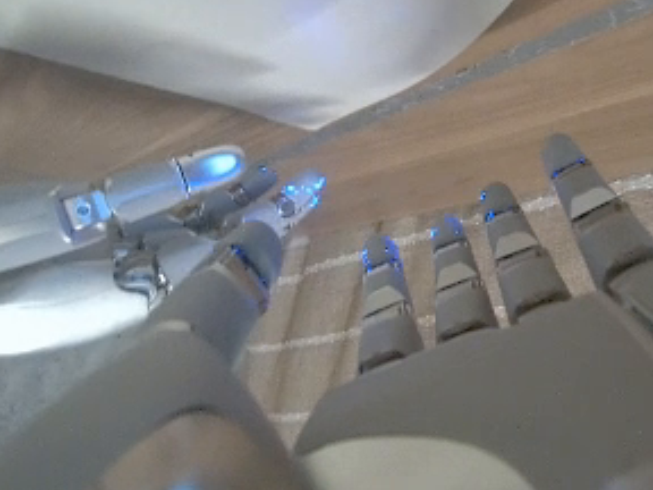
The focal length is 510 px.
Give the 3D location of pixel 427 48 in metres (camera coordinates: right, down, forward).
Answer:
(0.056, -0.100, 0.269)

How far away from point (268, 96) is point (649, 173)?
359mm

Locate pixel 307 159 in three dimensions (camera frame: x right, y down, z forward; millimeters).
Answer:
(-14, -76, 498)

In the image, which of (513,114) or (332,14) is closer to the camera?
(332,14)

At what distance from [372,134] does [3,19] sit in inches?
9.27

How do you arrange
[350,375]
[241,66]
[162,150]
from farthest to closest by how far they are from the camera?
1. [350,375]
2. [162,150]
3. [241,66]

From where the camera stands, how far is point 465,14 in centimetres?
23.5

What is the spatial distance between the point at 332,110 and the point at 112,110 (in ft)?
0.549

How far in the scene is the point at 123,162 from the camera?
55.2cm

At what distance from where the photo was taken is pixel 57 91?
39.6cm

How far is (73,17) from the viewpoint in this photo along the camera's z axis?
28.9cm

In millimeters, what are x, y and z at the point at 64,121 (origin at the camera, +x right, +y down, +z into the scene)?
(-201, -93, 453)

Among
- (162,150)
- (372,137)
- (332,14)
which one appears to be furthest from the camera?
(162,150)

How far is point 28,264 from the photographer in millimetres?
247

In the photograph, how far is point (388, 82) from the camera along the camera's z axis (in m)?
0.317

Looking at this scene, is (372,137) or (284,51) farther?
(372,137)

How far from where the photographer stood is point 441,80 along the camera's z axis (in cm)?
31.1

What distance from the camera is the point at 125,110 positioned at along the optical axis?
413mm

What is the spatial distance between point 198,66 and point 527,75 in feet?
0.661

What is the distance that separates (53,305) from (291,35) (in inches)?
6.35

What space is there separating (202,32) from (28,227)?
0.412 feet

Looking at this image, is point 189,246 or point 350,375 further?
point 350,375

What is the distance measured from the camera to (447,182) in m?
0.528
